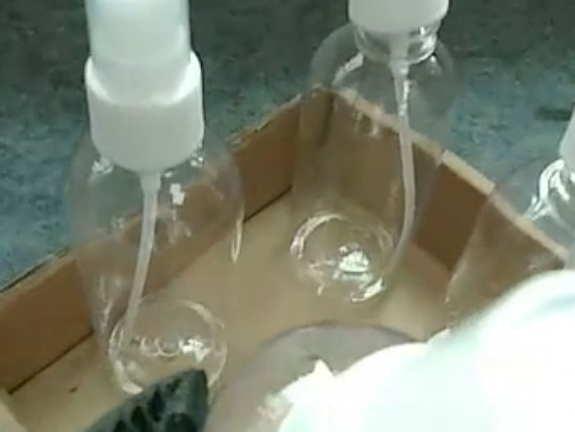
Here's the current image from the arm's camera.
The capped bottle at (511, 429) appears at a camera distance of 5.2 centimeters.
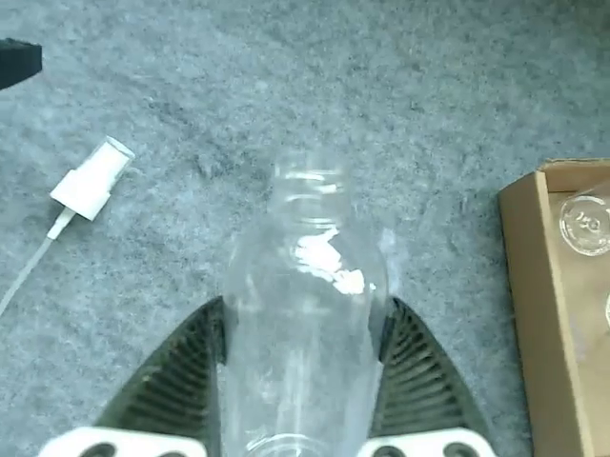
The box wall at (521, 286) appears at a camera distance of 23.3 centimeters.
